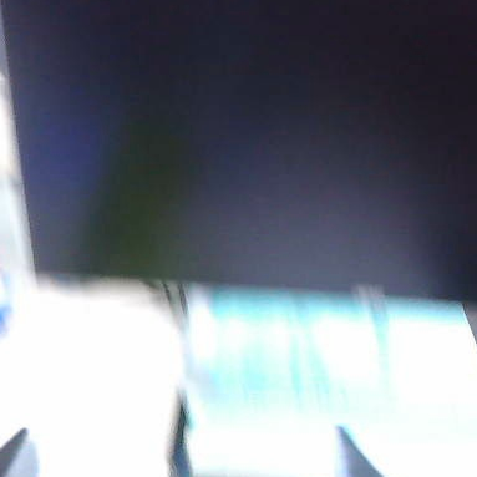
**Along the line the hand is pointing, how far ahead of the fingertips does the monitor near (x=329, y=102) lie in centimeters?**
25.3

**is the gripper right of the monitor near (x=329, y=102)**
No

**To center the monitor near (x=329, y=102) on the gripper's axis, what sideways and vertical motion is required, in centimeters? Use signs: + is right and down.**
(5.8, 3.6)

